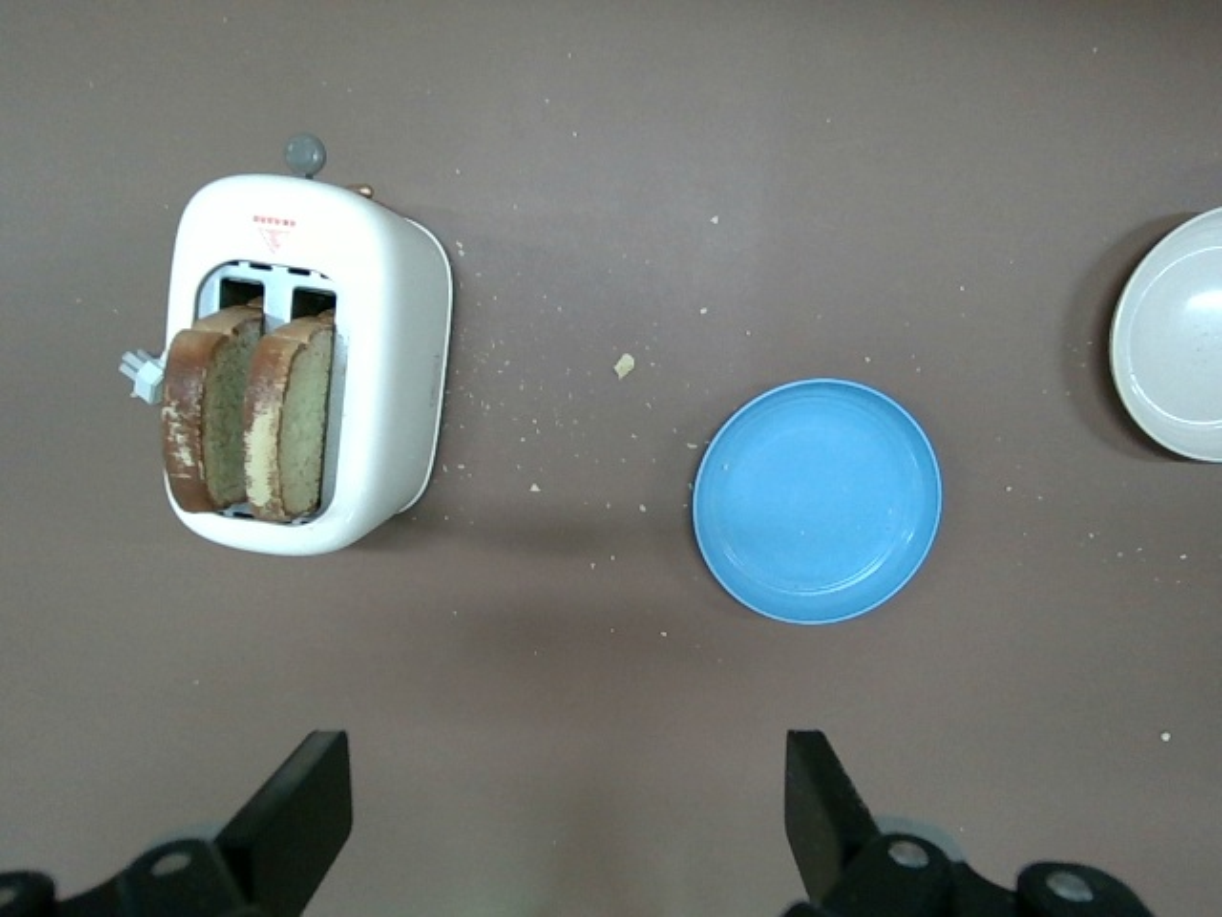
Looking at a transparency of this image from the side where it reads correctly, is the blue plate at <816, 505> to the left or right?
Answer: right
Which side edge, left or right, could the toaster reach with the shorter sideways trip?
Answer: left
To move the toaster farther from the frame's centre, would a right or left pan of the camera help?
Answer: right
